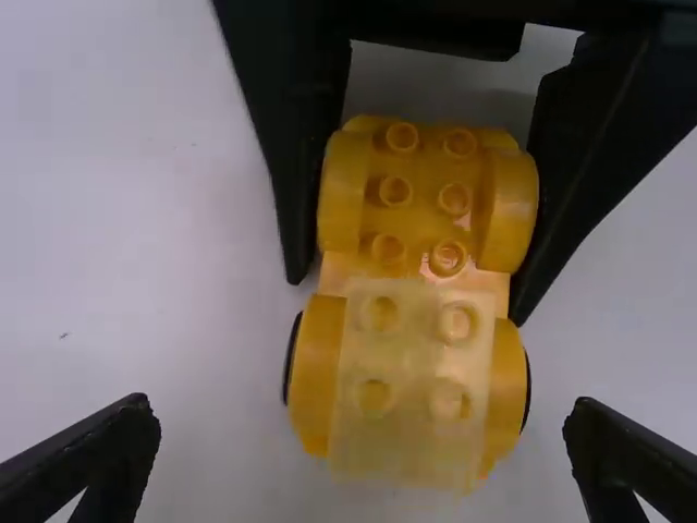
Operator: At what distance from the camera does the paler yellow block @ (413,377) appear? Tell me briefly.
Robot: Looks like 0.096 m.
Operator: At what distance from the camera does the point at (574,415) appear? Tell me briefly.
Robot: Looks like 0.092 m.
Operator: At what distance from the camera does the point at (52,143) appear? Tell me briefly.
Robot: Looks like 0.149 m.
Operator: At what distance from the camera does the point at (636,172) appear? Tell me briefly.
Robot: Looks like 0.085 m.
